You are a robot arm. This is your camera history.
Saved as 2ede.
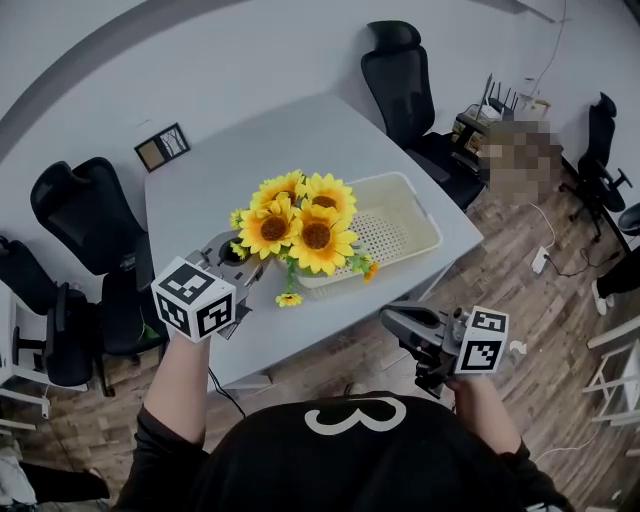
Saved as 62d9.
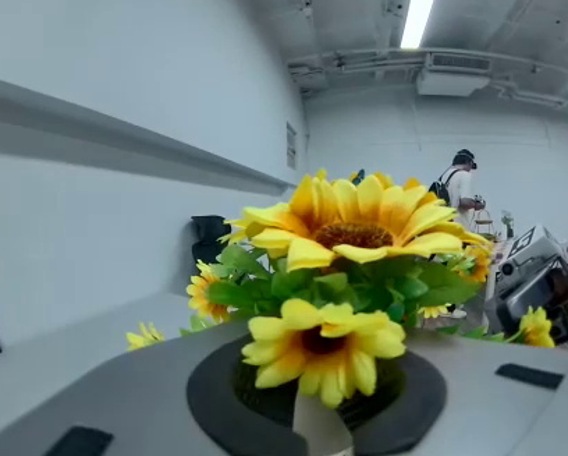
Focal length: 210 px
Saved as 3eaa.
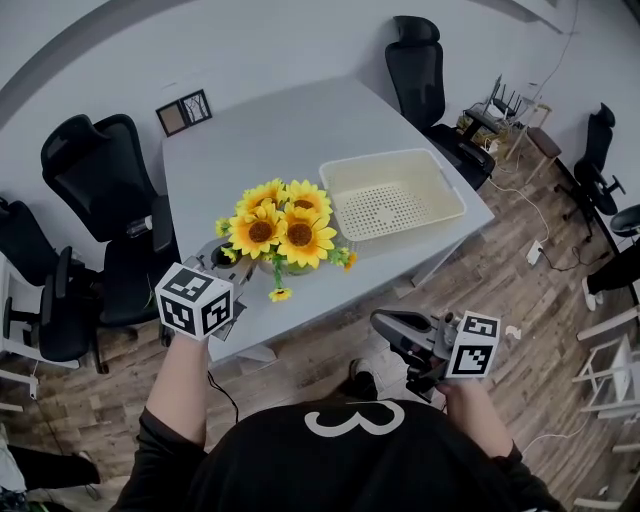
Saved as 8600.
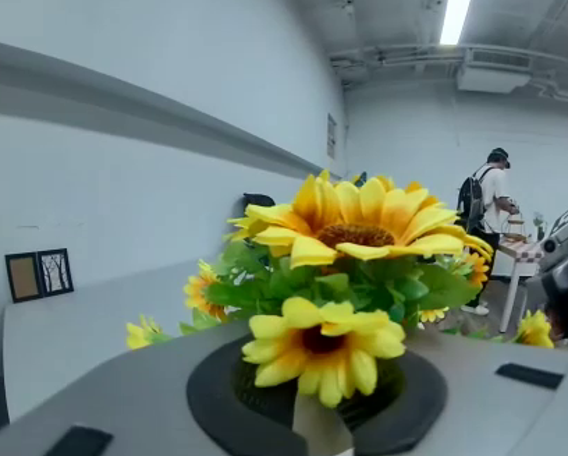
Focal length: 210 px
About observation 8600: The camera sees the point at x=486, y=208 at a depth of 1.39 metres.
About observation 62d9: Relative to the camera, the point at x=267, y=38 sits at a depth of 1.63 metres.
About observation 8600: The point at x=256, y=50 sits 1.06 metres from the camera.
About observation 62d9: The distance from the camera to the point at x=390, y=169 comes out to 2.66 metres.
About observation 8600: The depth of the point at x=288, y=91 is 1.46 metres.
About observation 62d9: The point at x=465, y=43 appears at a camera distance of 1.54 metres.
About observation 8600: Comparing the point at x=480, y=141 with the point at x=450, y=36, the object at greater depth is the point at x=480, y=141.
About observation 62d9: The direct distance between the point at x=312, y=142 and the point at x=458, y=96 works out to 2.41 metres.
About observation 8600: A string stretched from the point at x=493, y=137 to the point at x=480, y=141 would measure 0.22 metres.
